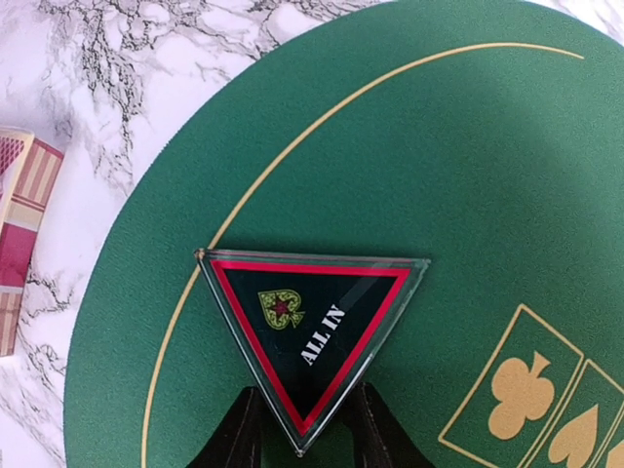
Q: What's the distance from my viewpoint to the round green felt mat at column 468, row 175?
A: 11 cm
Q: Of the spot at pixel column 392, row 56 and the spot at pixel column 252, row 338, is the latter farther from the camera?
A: no
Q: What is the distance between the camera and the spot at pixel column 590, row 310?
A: 10 cm
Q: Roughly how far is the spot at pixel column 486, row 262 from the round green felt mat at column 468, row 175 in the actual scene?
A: 3 cm
